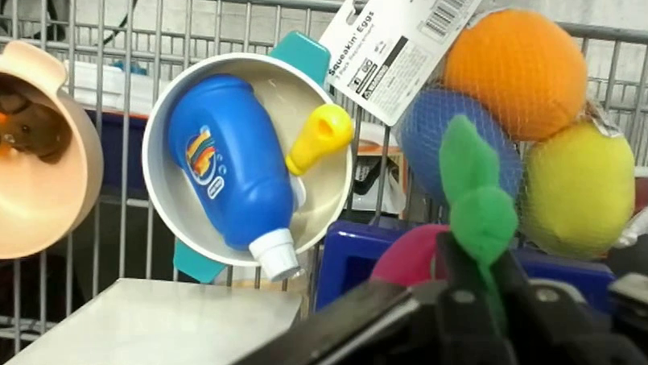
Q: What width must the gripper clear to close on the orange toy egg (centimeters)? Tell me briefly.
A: Measured across, the orange toy egg comes to 8.0cm.
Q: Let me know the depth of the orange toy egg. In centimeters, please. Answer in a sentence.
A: The camera's distance to the orange toy egg comes out to 33.1cm.
